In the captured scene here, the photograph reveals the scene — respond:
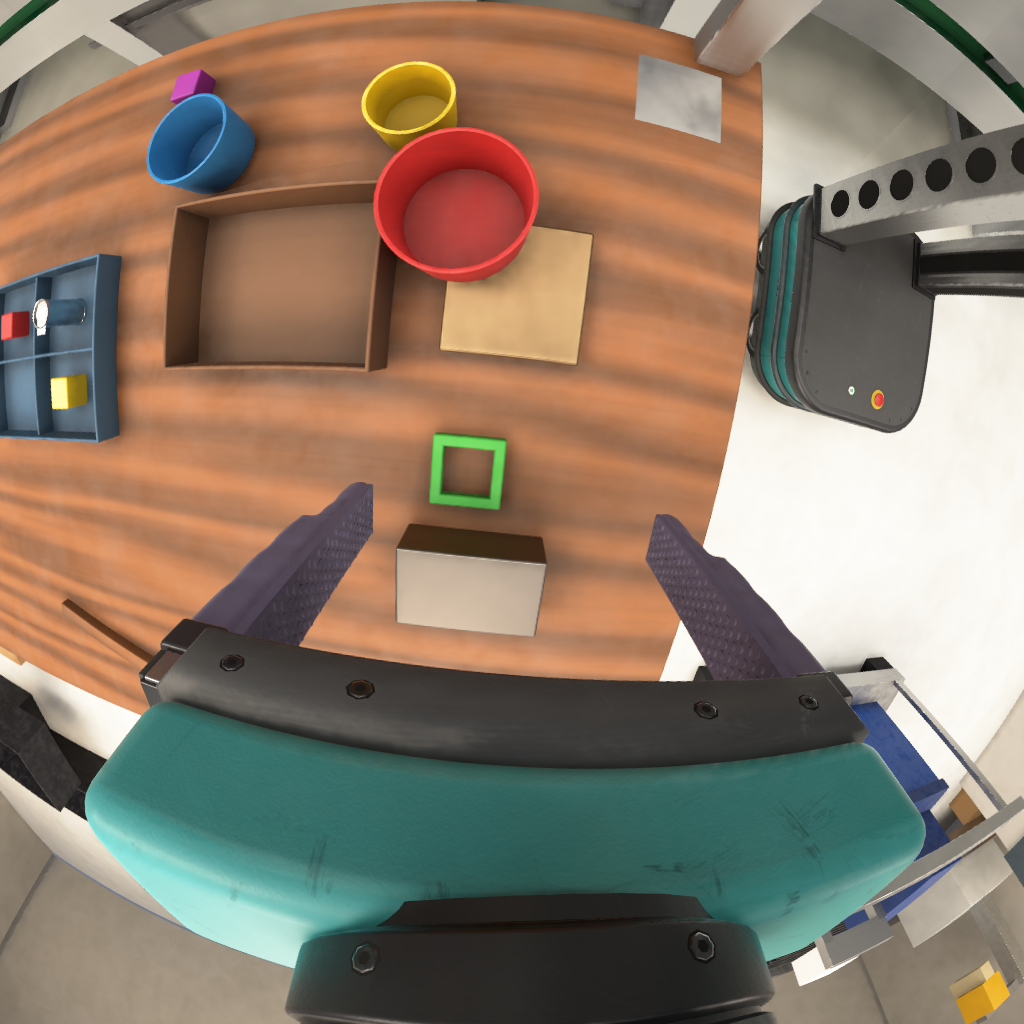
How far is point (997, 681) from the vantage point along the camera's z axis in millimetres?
1691

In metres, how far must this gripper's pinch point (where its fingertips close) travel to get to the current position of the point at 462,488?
0.126

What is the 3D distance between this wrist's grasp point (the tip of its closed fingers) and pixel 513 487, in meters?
0.121

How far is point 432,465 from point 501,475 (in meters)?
0.048

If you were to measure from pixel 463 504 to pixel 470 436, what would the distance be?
0.048 metres

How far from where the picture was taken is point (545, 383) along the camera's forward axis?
30.2 cm

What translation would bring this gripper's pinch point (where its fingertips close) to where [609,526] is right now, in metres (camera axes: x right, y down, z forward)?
(0.072, 0.006, 0.130)

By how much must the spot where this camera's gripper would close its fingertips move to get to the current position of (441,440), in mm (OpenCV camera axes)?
(-48, -53, 97)

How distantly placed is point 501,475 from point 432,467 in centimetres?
4.7

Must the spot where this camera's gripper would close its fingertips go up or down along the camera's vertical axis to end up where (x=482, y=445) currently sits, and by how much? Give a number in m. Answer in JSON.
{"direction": "up", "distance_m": 0.050}

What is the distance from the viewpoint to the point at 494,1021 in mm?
20

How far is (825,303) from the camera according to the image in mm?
789

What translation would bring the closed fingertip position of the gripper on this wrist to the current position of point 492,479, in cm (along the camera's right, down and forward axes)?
(-1.4, -2.7, 10.7)

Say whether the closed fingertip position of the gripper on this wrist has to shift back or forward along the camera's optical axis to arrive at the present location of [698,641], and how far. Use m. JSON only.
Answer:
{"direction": "back", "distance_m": 0.061}

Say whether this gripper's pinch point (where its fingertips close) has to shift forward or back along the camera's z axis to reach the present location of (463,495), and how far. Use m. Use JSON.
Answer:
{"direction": "forward", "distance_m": 0.113}

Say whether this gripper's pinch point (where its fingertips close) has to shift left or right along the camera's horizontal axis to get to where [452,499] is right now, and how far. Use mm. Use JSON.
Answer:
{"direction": "left", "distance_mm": 42}

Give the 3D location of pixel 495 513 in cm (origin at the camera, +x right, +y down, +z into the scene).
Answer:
(-1.2, 0.1, 33.4)

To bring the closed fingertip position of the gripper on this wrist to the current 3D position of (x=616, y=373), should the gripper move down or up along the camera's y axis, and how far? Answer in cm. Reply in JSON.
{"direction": "up", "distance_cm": 9.9}

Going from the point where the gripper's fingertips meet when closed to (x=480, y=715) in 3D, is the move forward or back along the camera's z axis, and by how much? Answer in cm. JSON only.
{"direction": "back", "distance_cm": 14.2}

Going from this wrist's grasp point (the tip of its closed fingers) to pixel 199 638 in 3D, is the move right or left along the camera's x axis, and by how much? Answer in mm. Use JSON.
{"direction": "left", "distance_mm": 59}
